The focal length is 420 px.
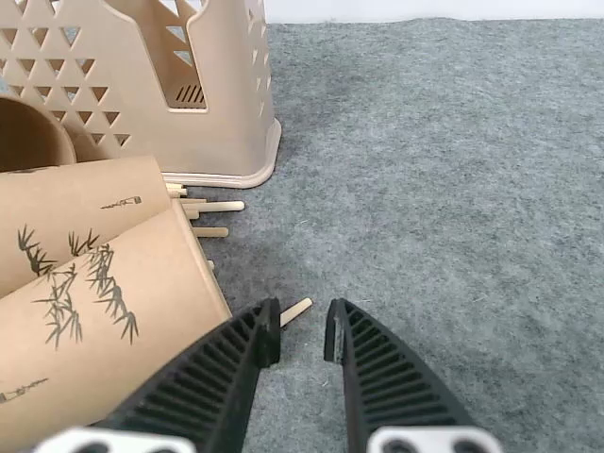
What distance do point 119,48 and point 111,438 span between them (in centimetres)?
18.9

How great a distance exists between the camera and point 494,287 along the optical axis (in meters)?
0.22

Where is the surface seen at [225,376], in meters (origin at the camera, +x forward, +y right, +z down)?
(0.097, -0.020, 0.034)

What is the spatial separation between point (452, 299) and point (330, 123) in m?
0.16

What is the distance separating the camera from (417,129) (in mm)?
302

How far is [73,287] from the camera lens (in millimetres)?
145

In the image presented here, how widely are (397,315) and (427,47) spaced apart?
0.26m

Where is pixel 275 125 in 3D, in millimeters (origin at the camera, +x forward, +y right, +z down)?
(292, -26, -70)

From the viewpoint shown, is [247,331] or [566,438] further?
[566,438]

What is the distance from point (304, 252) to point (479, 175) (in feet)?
0.41

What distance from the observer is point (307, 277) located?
228mm

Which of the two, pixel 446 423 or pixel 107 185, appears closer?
pixel 446 423

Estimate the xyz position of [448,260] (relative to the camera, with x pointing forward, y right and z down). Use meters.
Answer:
(0.231, 0.074, 0.018)

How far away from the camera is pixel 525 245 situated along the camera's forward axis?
0.24m

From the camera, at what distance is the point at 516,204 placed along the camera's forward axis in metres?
0.26

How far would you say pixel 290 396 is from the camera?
190 mm

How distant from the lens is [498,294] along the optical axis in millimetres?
218

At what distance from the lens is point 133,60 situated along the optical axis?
0.680ft

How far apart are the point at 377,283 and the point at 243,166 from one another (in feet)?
0.35

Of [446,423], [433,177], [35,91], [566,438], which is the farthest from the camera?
[433,177]

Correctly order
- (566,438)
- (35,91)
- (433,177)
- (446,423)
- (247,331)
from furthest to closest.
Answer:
(433,177), (35,91), (566,438), (247,331), (446,423)

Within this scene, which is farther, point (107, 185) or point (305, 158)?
point (305, 158)

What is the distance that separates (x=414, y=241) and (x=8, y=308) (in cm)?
18.8
